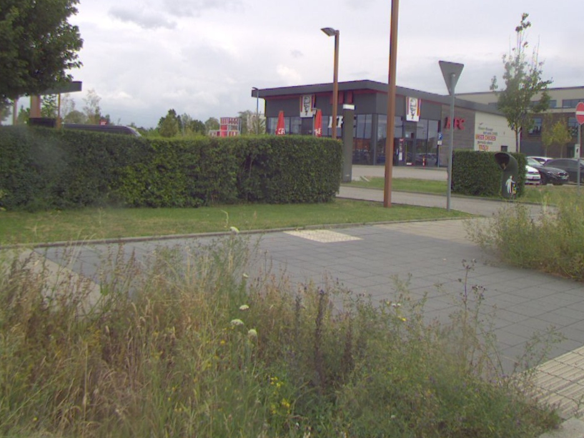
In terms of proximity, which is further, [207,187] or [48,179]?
[207,187]

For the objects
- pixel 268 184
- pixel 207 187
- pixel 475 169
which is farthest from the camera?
pixel 475 169

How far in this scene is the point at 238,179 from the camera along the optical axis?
13.7 meters

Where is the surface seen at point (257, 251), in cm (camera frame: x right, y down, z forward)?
(-44, 38, 767)

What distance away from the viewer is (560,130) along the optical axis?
60.5 metres

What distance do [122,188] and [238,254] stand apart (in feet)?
16.7

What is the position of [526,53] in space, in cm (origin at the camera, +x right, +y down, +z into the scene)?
(813, -556, 2150)

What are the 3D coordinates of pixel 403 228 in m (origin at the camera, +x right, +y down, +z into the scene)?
(1.89, 0.14, 10.71)

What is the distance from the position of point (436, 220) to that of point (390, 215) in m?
0.86

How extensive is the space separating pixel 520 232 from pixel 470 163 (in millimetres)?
12320

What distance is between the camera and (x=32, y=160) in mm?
10235

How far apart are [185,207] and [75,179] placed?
6.67 ft

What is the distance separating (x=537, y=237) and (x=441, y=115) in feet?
162

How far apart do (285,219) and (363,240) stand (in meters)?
1.95

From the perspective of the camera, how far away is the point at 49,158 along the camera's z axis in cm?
1044

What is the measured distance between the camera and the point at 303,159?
14.1 m

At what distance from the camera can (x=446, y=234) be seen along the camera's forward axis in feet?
33.3

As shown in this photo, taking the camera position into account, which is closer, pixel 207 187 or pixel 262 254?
pixel 262 254

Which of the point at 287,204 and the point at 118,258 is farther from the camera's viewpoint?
the point at 287,204

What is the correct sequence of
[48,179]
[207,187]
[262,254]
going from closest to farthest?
[262,254], [48,179], [207,187]

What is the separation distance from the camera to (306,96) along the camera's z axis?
181 feet

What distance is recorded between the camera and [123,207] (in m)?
11.4

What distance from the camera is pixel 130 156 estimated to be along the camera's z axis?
11.7 meters
